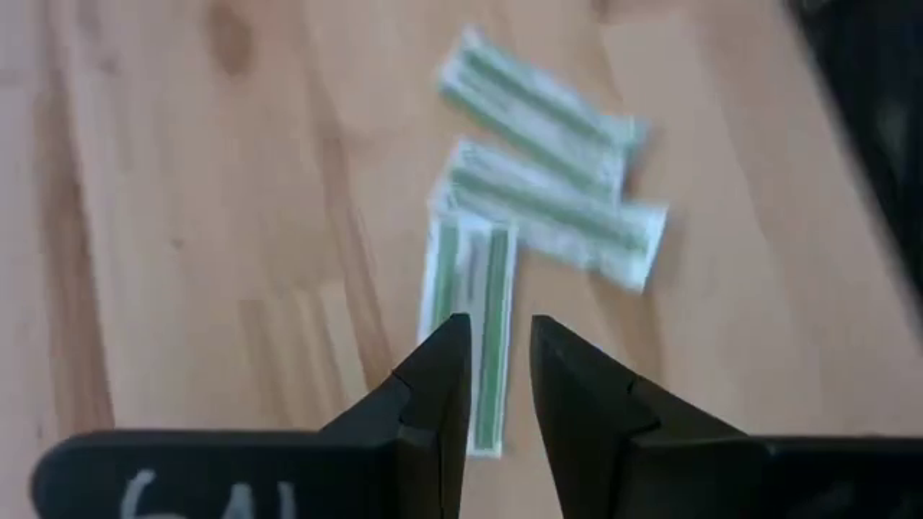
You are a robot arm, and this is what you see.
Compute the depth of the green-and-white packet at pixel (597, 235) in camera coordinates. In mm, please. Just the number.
196
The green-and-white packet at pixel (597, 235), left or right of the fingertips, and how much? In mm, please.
45 right
